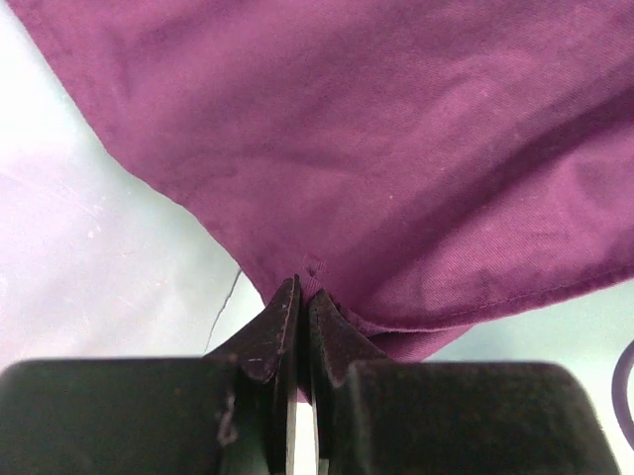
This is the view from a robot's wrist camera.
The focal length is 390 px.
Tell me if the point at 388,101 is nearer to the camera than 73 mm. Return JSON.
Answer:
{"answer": false}
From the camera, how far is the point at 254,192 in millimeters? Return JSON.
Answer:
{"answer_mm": 183}
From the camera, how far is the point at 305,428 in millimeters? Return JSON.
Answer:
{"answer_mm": 280}
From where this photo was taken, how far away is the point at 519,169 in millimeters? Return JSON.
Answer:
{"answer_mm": 171}
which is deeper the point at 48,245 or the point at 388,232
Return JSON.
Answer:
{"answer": "point at 388,232"}
